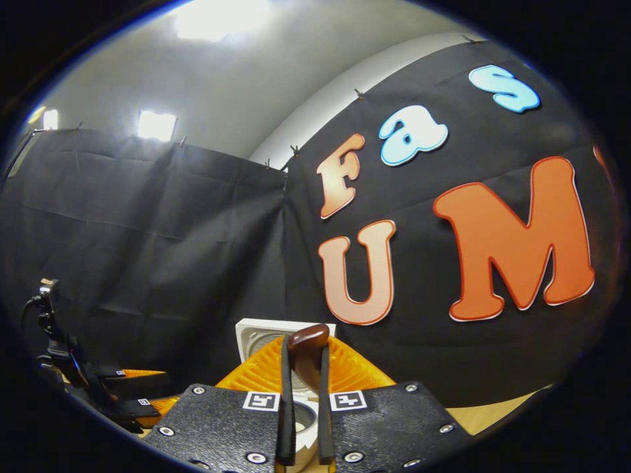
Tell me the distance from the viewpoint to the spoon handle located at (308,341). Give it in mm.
~109mm
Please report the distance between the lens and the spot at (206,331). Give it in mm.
~727mm
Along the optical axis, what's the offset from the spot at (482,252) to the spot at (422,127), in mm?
~136mm
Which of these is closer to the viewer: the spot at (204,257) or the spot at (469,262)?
the spot at (469,262)
